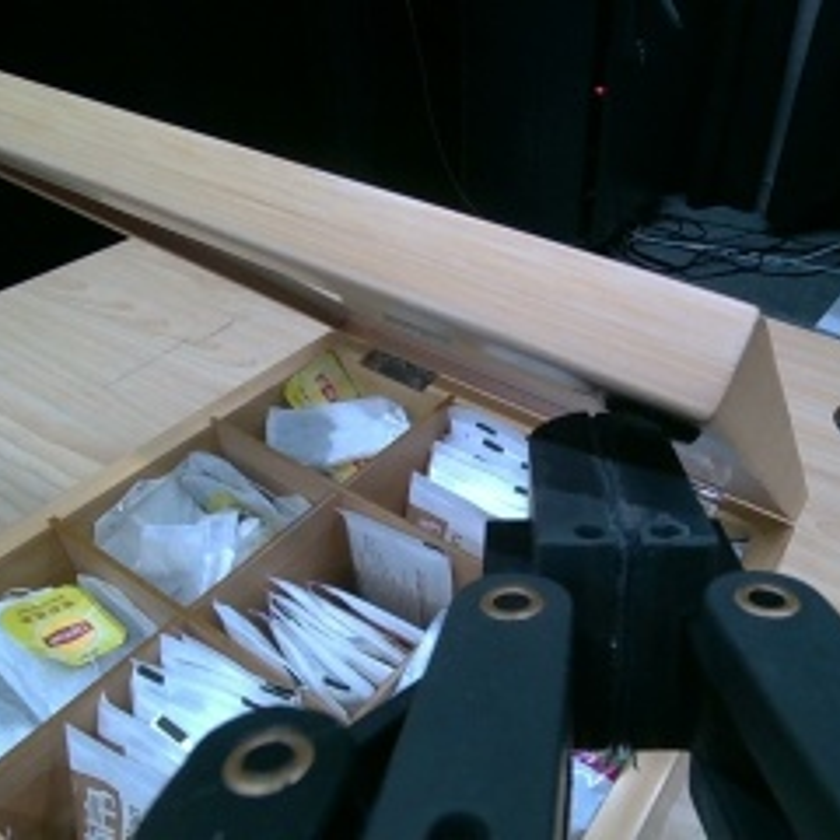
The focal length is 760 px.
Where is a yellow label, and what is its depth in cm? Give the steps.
Location: (64, 628)
Opposite edges: (35, 653), (90, 599)
Size in the image = √((90 - 35)² + (653 - 599)²) = 77 px
True size ≈ 2.3 cm
Distance from the camera = focal length × true size / size in the image = 760 × 2.3 / 77 = 22.7 cm
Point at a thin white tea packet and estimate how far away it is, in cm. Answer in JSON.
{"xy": [327, 435], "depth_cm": 32.4}
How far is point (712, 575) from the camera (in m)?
0.075
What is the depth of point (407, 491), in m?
0.308
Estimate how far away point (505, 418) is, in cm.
32.6
